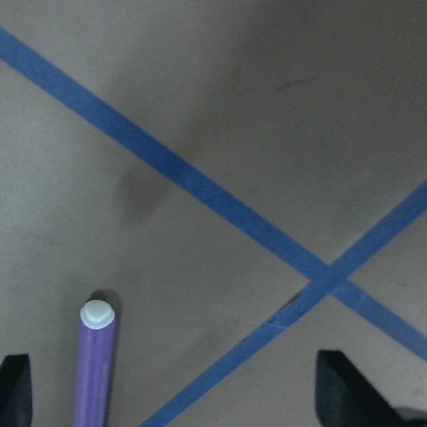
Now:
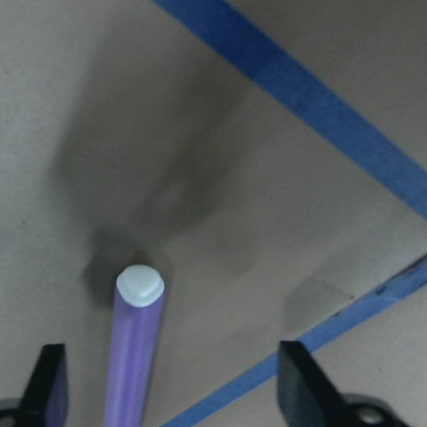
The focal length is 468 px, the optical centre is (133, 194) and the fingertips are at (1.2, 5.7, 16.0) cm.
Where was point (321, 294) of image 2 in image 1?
[231, 324]
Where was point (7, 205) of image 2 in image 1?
[3, 255]
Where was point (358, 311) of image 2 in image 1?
[260, 337]
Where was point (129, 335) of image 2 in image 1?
[90, 353]
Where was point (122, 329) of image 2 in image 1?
[85, 349]
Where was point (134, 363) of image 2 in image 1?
[95, 377]
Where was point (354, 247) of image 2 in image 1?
[249, 289]
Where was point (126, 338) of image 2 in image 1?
[88, 356]
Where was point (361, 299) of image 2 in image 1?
[260, 327]
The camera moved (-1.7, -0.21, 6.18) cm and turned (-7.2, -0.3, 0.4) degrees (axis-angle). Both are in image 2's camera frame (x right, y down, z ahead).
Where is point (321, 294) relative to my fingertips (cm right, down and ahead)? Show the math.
In image 1: (231, 324)
Lens distortion: small
Without the rotation = (231, 324) rotated by (7.2, 0.3, -0.4) degrees = (232, 262)
Disparity in x = 232 − 321 = -89 px
Pixels from centre = 232 − 133 = 99 px
Depth = (focal length × move right − pixels from centre × move ahead) / disparity = (468 × (-1.7) − 99 × 6.18) / (-89) = (-795.6 − 611.82) / (-89) = -1407.42 / (-89) = 15.8 cm
Right of the camera = (x − centre x) × depth / focal length = (321 − 133) × 15.8 / 468 = 6.3 cm
Down from the camera = (y − centre y) × depth / focal length = (294 − 194) × 15.8 / 468 = 3.4 cm
From the fingertips = (right, down, depth) − fingertips = (6.3, 3.4, 15.8) − (1.2, 5.7, 16.0) = (5.1, -2.3, -0.2) cm
Would closing now pinch that exact spot? no
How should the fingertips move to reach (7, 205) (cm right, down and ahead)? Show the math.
In image 1: (3, 255)
Lens distortion: small
Without the rotation = (3, 255) rotated by (7.2, 0.3, -0.4) degrees = (7, 197)
Disparity in y = 197 − 205 = -8 px, too small to triangulate
Estimated depth ≈ 14.4 cm
Right of the camera = (x − centre x) × depth / focal length = (7 − 133) × 14.4 / 468 = -3.9 cm
Down from the camera = (y − centre y) × depth / focal length = (205 − 194) × 14.4 / 468 = 0.3 cm
From the fingertips = (right, down, depth) − fingertips = (-3.9, 0.3, 14.4) − (1.2, 5.7, 16.0) = (-5.1, -5.4, -1.6) cm
Would closing now pinch that exact spot? no
